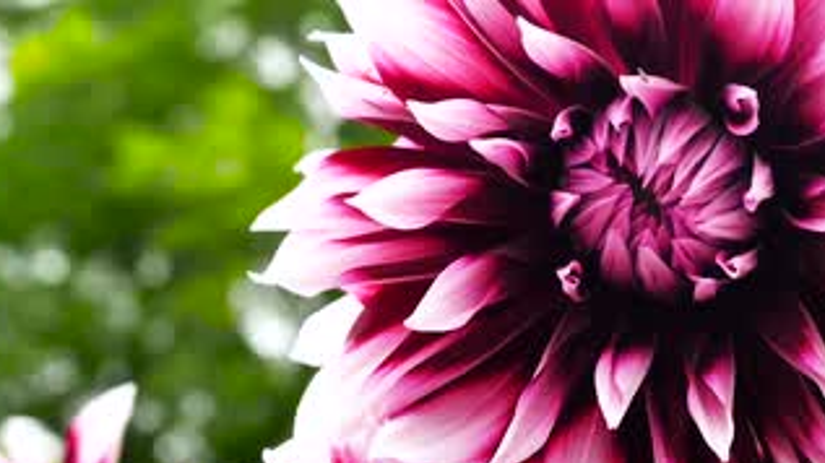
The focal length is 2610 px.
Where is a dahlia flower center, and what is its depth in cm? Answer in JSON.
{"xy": [659, 196], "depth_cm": 50.7}
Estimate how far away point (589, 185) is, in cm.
50.9
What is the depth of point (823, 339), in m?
0.511
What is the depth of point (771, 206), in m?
0.508
